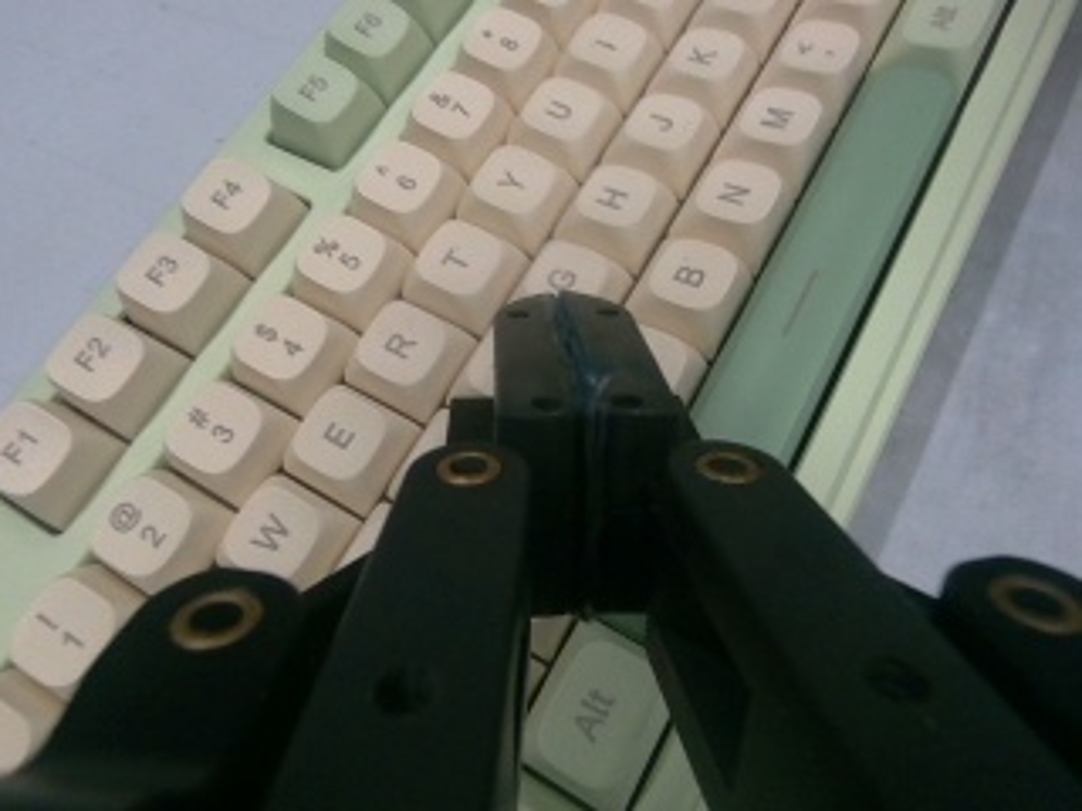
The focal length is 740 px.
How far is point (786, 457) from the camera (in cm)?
11.5
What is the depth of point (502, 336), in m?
0.096
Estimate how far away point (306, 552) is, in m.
0.115
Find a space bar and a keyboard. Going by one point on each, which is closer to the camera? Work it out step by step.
Space bar: pixel (779, 359), depth ~ 11.7 cm
Keyboard: pixel (718, 160), depth ~ 13.7 cm
Comparison: 11.7 < 13.7
Closer to the camera: space bar
